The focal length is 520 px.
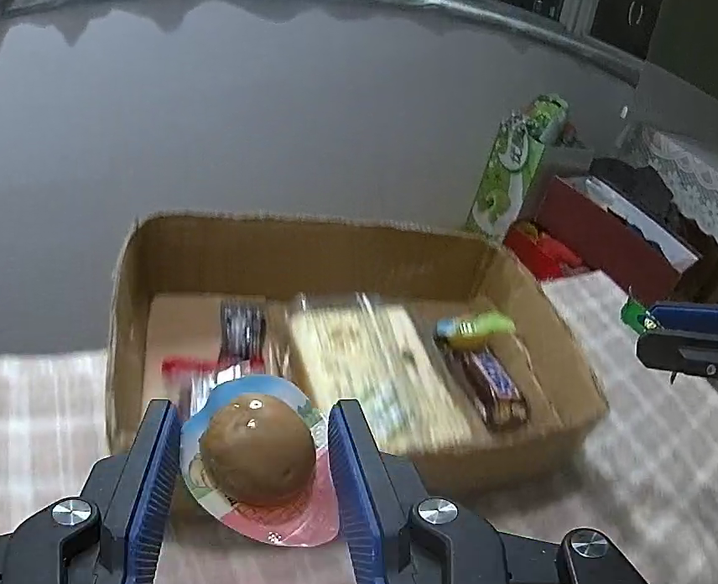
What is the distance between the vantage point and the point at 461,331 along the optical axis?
1.063 ft

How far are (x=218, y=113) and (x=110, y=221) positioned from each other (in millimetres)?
213

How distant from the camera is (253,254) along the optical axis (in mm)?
327

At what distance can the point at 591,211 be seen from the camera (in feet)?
2.842

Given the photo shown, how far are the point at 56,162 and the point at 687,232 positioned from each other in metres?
1.335

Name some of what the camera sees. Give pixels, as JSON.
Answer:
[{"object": "open brown cardboard box", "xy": [131, 327]}]

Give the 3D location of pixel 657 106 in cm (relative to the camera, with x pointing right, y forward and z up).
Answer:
(79.2, 111.3, 45.4)

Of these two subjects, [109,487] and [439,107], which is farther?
[439,107]

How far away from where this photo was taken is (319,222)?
0.331 m

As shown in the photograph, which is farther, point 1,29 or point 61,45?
point 61,45

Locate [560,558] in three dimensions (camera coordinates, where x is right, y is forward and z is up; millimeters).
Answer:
(36, 74, -44)

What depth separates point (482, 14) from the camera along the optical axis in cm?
76.1

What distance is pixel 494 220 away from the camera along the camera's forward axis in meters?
1.011

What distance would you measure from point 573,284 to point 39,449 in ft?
1.549

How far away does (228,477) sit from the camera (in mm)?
108

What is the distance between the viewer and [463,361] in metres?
0.323

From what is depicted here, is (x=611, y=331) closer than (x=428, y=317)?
No

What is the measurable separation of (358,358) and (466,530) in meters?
0.199
